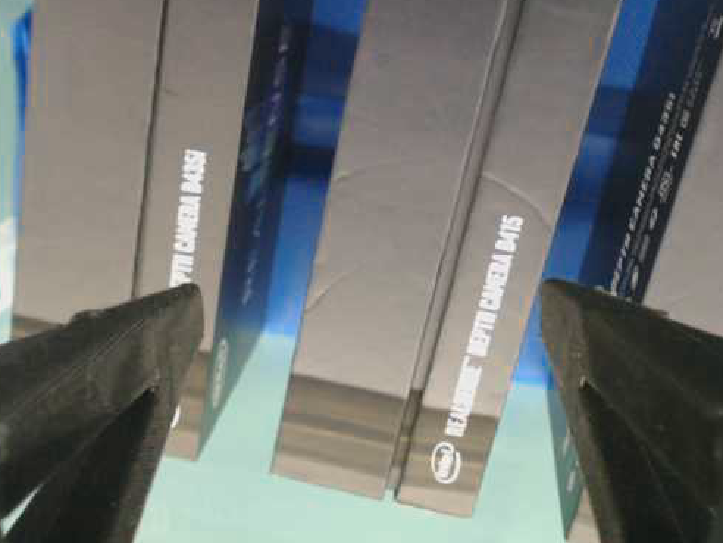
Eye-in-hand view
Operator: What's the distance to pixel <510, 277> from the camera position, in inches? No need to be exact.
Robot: 9 in
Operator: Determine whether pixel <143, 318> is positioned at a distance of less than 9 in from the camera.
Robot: yes
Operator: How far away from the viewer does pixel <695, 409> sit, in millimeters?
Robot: 101 mm
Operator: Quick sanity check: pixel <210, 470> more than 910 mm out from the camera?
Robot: no
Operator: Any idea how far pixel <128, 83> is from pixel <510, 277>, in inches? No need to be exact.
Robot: 4 in
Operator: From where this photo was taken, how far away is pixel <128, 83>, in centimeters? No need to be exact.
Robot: 22 cm
